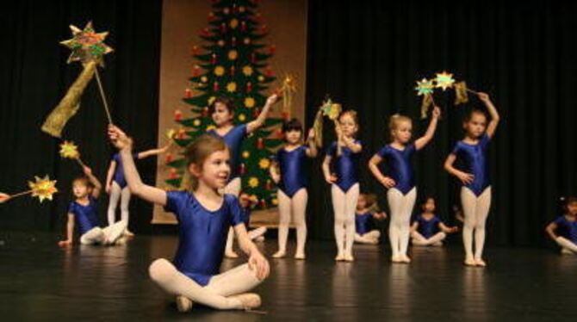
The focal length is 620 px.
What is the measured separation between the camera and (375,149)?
29.6 feet

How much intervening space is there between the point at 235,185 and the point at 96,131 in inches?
185

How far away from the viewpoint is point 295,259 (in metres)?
5.41

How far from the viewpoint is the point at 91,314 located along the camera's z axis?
2562mm

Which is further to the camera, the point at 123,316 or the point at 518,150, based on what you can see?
the point at 518,150

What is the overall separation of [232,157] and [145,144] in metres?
4.45

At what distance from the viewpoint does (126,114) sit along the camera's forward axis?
363 inches

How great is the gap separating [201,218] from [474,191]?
318 centimetres

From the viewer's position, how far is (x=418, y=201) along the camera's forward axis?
29.1 feet

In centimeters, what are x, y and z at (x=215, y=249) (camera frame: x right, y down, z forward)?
(-34, 41, 291)

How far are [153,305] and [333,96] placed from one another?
6.63 meters

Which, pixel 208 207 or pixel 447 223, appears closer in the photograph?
pixel 208 207

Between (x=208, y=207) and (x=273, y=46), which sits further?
(x=273, y=46)

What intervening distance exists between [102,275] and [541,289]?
8.82 ft

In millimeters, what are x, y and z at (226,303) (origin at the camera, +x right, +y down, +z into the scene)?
(-270, 626, 2740)

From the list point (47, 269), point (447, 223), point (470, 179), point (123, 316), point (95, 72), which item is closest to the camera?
point (123, 316)

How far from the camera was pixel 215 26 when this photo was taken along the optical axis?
9.30m

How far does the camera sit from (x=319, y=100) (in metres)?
9.17

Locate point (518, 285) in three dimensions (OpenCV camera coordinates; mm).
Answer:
(1460, 789, 3957)

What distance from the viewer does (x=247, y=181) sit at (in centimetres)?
895

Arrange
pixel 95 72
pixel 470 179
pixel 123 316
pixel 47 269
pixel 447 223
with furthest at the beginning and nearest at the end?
pixel 447 223
pixel 470 179
pixel 47 269
pixel 95 72
pixel 123 316

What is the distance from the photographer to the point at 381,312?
2.80 meters

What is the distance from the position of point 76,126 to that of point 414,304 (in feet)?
24.1
